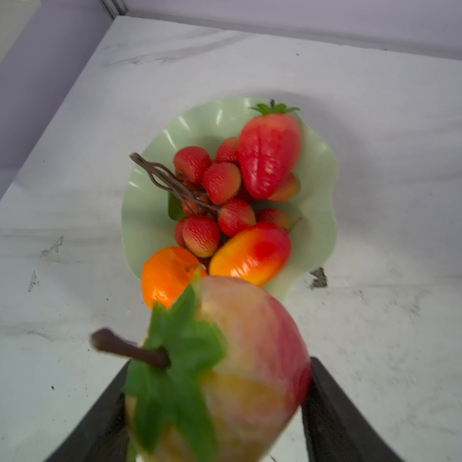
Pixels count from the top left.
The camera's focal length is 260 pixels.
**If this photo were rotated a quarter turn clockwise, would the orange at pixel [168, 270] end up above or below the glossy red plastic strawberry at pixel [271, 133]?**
above

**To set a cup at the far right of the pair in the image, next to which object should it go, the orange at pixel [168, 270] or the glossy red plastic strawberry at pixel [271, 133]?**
the glossy red plastic strawberry

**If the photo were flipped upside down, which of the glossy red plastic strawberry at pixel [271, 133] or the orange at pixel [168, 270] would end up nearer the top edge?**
the orange

